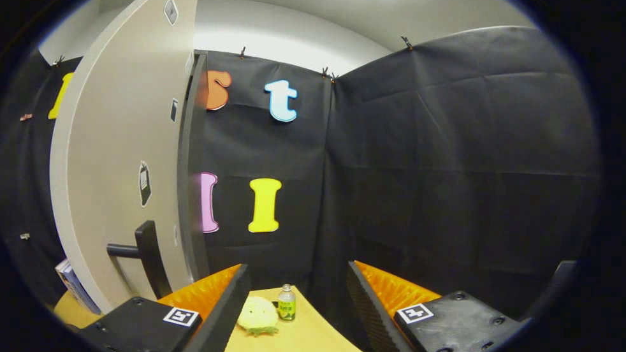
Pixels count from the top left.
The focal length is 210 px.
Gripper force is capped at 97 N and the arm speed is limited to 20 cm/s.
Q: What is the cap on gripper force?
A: 97 N
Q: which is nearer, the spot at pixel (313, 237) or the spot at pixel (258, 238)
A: the spot at pixel (258, 238)
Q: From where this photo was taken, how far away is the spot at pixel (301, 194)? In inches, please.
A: 46.3 in
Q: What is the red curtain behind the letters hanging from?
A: The curtain is black, not red, and it seems to be held up by clips along its top edge.
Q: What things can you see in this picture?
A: Gripper jaws, pale door or panel, handle, colourful letter shapes, dark sheeting, small bottle, yellow surface
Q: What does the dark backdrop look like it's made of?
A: It looks like a thin fabric or sheet material with visible creases.
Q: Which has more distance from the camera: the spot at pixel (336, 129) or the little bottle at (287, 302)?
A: the spot at pixel (336, 129)
